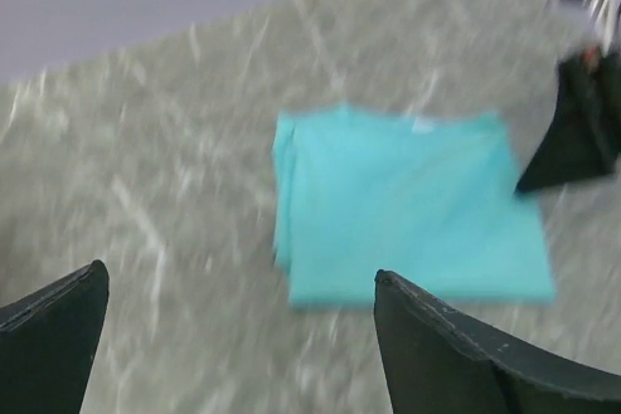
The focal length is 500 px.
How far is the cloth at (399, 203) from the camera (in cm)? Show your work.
Real size ~ 25.2 cm
Edge pixels: (277, 206), (534, 201)
Size in the image = sqrt((534 - 277)**2 + (206 - 201)**2) = 257 px
Depth = focal length * real size / size in the image = 500 * 25.2 / 257 = 49.0 cm
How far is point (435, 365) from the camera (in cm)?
9.8
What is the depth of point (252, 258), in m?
0.449
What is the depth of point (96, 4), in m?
0.508
